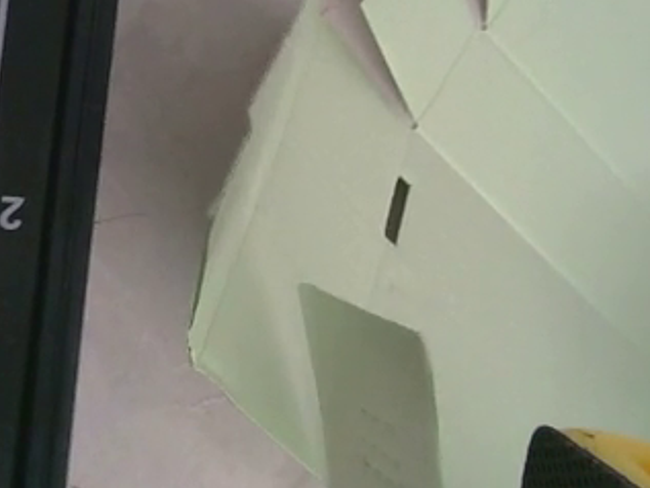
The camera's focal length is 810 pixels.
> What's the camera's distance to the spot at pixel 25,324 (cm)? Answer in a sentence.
The z-distance from the camera to the spot at pixel 25,324 is 12.3 cm.
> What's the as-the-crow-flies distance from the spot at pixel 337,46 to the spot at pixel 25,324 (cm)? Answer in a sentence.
Between the spot at pixel 337,46 and the spot at pixel 25,324, the distance is 11.7 cm.
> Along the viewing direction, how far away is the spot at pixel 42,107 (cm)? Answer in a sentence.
The range from the camera to the spot at pixel 42,107 is 12.3 cm.
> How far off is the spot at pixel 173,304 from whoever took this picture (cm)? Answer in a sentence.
Looking through the camera, the spot at pixel 173,304 is about 18.2 cm away.
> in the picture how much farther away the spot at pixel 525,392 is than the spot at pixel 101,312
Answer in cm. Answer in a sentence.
The distance from the camera to the spot at pixel 525,392 minus the distance to the spot at pixel 101,312 comes out to 7.6 cm.
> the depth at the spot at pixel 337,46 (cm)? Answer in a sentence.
From where the picture was taken, the spot at pixel 337,46 is about 20.7 cm away.
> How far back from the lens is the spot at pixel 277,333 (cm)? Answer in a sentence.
Relative to the camera, the spot at pixel 277,333 sits at a depth of 19.8 cm.
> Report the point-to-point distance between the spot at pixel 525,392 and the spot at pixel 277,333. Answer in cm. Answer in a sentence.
Measured point to point, the spot at pixel 525,392 and the spot at pixel 277,333 are 8.8 cm apart.
